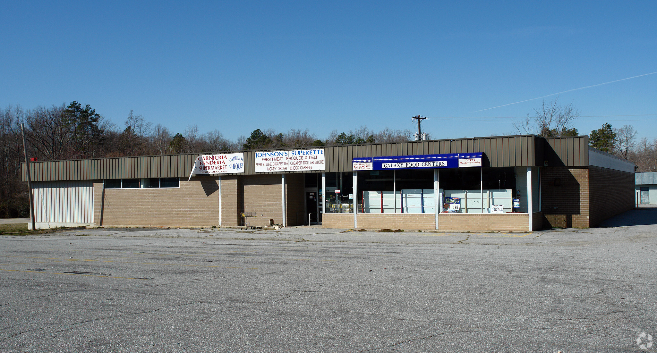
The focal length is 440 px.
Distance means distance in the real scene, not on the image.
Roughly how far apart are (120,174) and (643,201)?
175ft

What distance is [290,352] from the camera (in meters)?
5.00

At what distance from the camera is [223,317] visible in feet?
21.1

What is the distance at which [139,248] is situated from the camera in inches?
607

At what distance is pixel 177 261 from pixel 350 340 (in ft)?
26.0

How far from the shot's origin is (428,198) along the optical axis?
21.3m

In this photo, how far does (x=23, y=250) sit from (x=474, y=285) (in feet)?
50.0

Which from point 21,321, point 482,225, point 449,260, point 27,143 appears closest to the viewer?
point 21,321

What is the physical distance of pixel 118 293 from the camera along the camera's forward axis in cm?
808

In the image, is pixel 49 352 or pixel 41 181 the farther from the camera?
pixel 41 181

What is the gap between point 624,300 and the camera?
700cm

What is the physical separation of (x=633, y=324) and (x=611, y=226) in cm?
1766

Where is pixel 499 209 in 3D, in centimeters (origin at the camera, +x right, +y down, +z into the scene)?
(779, 152, 2017)

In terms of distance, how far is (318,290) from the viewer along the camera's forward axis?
8.01 metres

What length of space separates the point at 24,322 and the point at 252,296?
3.31 metres

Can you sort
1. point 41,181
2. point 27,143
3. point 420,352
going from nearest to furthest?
1. point 420,352
2. point 41,181
3. point 27,143

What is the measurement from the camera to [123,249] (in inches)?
598

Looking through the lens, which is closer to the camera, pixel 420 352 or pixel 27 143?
pixel 420 352

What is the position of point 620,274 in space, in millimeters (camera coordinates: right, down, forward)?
(6021, 2023, 9102)

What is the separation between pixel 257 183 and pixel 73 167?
502 inches

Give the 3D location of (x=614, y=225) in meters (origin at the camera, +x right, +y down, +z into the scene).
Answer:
(13.69, 2.34, 21.16)

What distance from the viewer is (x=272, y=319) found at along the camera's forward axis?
20.5 feet
